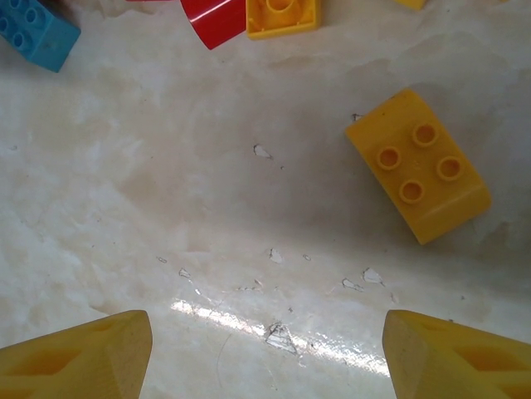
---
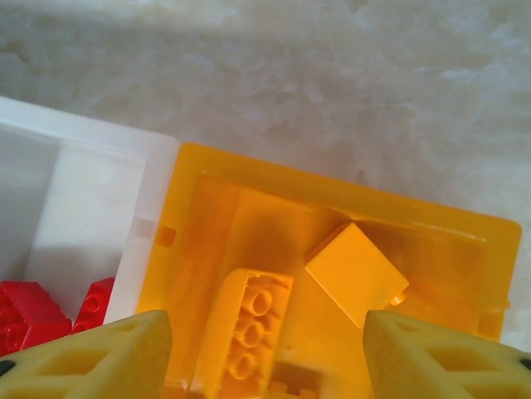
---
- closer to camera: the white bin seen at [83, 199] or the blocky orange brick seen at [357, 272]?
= blocky orange brick
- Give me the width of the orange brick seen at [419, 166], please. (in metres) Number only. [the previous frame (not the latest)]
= 0.031
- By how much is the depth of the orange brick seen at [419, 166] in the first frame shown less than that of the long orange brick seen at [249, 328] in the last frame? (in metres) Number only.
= 0.021
